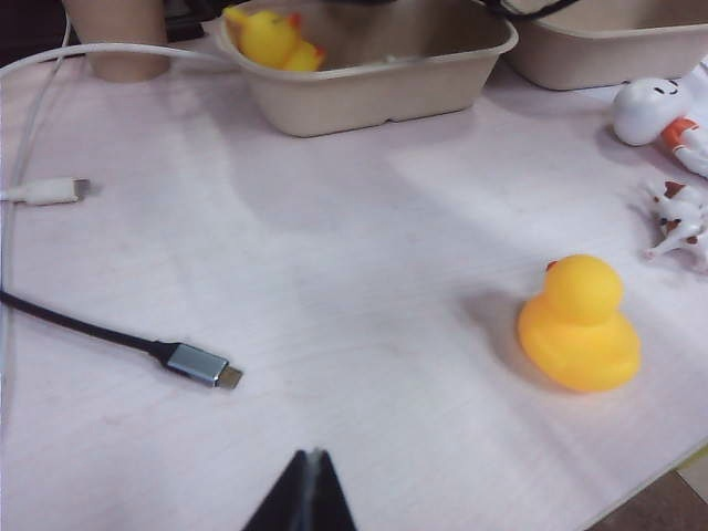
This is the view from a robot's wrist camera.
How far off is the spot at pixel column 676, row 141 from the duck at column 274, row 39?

~25.3 cm

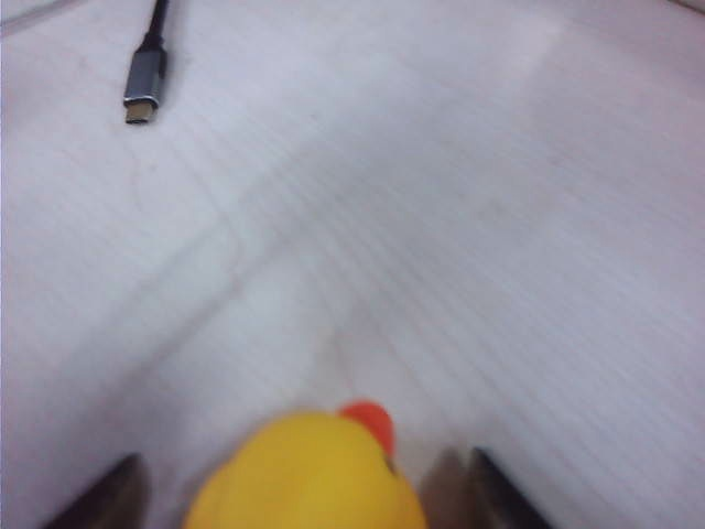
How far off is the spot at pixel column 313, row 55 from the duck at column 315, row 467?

~13.9 cm

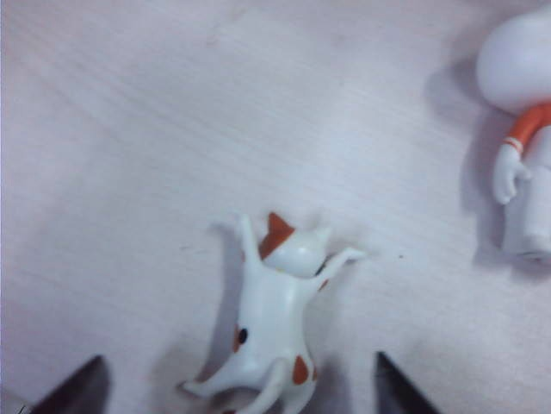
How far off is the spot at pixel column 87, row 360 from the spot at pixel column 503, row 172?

~13.8 cm

